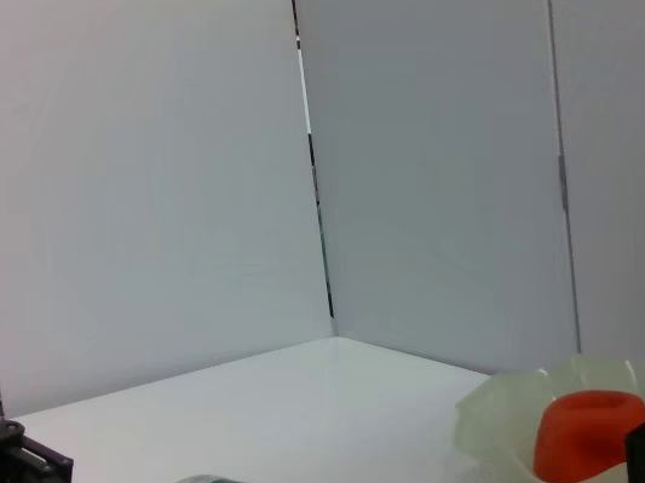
The additional distance from the camera to pixel (376, 16), beyond pixel (556, 36), is 19.7 cm.
The distance from the camera to pixel (165, 207) comes out to 87.6 cm.
In this photo, of pixel (335, 285) and pixel (6, 217), the one closer to the camera is pixel (6, 217).
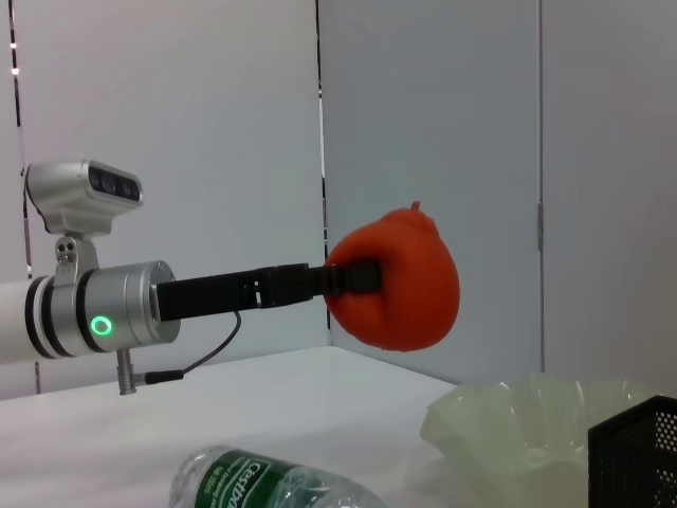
The additional distance from the camera to pixel (525, 148), beyond pixel (305, 282), is 23.6 cm.
The distance from the camera to pixel (376, 283) comes out to 40.7 cm.
In this photo, of pixel (414, 471) and pixel (534, 186), the one closer to the camera is pixel (414, 471).
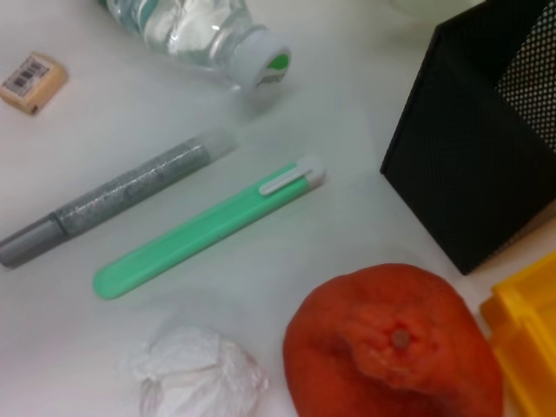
The distance from the camera to pixel (104, 37) comes out to 32.0 cm.
In this photo, of pixel (122, 364) and pixel (257, 169), the one closer to the camera is pixel (122, 364).
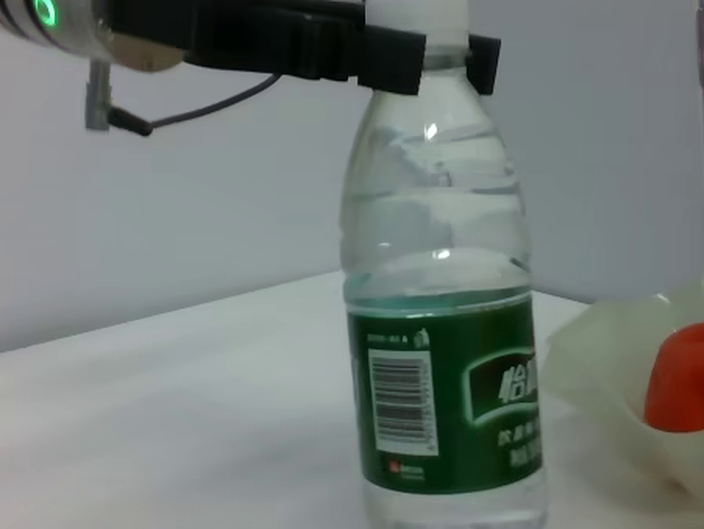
The distance from the camera to pixel (615, 473) comes out to 45.4 cm.
In this photo, of pixel (281, 237) and pixel (562, 103), the one closer to the camera is pixel (562, 103).
